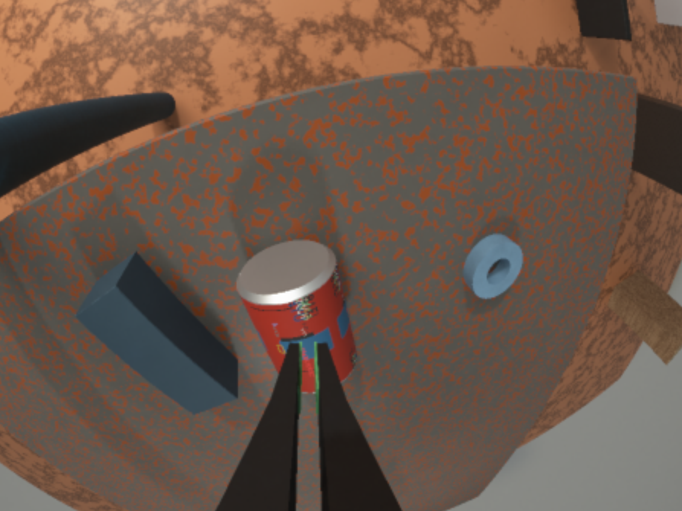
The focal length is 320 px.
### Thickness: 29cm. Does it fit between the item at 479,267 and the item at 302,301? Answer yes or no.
No.

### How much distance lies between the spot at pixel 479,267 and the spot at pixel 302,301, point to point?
19cm.

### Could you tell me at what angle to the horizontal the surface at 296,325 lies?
3 deg.

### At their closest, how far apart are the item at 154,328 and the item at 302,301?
5cm.

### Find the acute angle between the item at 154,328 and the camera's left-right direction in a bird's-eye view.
66 deg.

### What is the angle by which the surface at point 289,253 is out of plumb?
0 deg.

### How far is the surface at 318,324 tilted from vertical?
71 deg.

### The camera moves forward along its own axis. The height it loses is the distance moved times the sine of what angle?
57 deg.

